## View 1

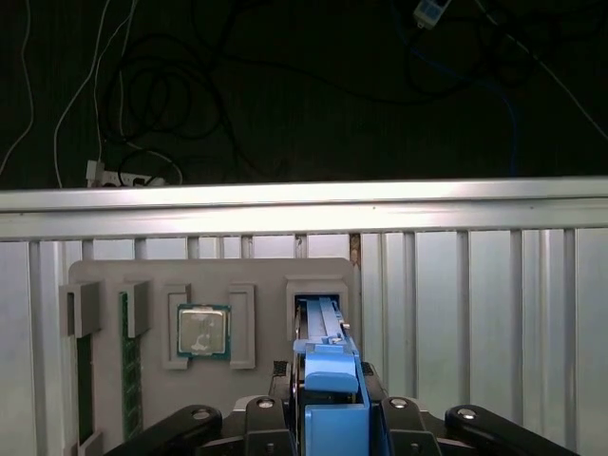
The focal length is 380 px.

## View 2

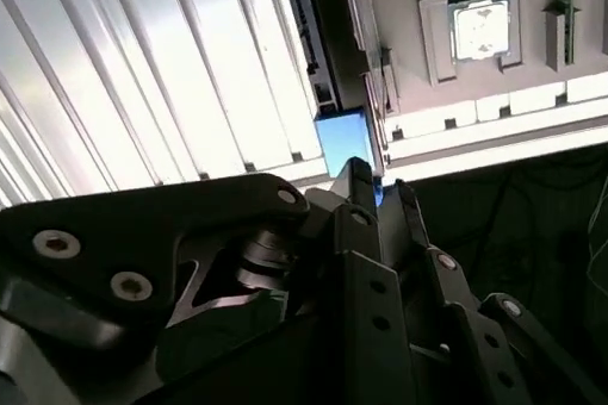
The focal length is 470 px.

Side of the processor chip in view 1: left.
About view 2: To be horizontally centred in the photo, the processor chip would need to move left.
